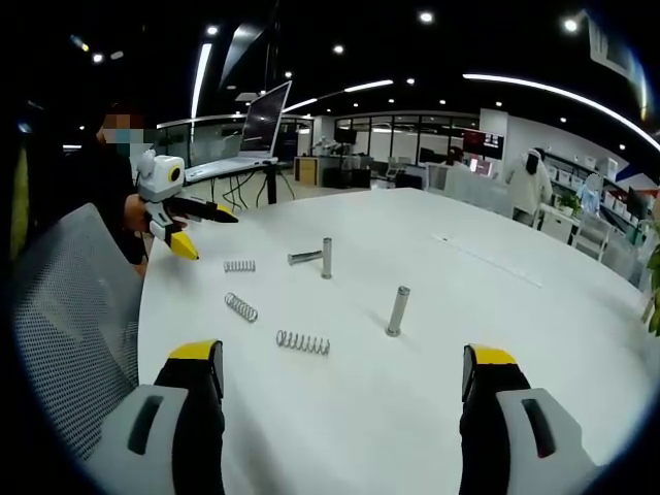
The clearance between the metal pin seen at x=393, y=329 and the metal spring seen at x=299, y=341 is 64 mm.
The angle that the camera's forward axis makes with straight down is 65°.
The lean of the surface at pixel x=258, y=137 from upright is 13°.
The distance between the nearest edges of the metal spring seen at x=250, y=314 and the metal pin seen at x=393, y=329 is 144 mm.
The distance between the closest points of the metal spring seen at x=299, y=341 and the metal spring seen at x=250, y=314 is 38 mm.
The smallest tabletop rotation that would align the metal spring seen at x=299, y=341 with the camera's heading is 80°.
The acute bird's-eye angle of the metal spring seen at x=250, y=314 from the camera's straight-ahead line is 57°.
